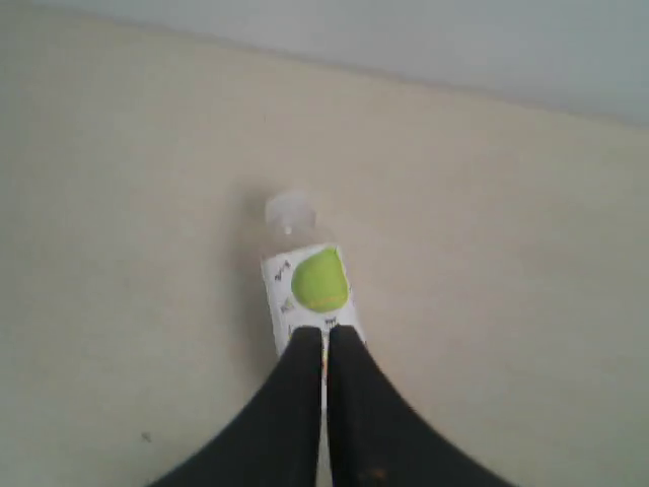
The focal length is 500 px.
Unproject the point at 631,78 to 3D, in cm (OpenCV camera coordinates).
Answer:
(25.8, -12.2, 42.3)

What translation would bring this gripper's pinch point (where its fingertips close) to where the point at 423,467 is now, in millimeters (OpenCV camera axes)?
(13, -1, -55)

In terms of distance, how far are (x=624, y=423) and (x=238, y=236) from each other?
330 millimetres

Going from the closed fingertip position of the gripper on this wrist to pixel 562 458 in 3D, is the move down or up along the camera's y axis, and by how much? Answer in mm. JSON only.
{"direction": "down", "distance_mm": 129}

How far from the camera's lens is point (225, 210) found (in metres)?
0.472

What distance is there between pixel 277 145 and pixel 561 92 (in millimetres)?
267

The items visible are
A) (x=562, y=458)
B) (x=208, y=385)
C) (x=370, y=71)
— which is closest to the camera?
(x=562, y=458)

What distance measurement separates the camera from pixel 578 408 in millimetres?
356

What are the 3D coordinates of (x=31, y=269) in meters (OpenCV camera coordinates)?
(-0.274, 0.043, 0.475)

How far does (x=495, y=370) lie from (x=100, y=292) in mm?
343

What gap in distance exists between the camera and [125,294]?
45.2 cm

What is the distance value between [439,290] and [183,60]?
372 mm

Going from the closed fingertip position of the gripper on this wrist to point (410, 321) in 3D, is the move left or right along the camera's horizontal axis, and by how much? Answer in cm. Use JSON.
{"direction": "right", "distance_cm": 7.0}

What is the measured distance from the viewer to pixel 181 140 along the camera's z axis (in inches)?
20.25

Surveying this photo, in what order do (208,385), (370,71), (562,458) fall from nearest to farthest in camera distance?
(562,458) → (208,385) → (370,71)

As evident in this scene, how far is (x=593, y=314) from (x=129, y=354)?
0.375m

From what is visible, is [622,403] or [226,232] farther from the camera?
[226,232]

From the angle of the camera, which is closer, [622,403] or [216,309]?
[622,403]

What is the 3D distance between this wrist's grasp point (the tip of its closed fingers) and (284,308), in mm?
246

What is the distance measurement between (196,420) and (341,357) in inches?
13.45

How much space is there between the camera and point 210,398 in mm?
402

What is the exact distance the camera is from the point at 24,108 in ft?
1.853

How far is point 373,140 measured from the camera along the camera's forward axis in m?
0.474

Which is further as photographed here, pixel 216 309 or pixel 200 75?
pixel 200 75

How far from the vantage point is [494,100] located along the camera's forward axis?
46.9 cm

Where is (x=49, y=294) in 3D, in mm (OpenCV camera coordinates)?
(-250, 65, 461)

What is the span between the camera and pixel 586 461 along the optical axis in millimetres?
342
